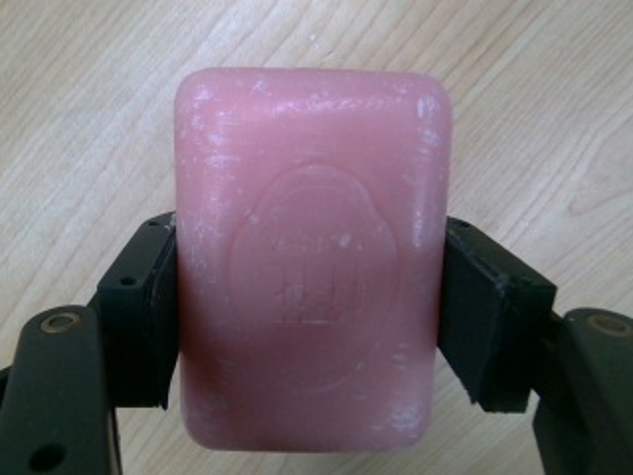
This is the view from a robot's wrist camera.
Question: Determine whether the pink soap bar at (313,147) is wider than 0.9 inches. True or false?
Answer: true

Question: Whats the length of the pink soap bar at (313,147)
In inches, please. Number only.
Answer: 2.8

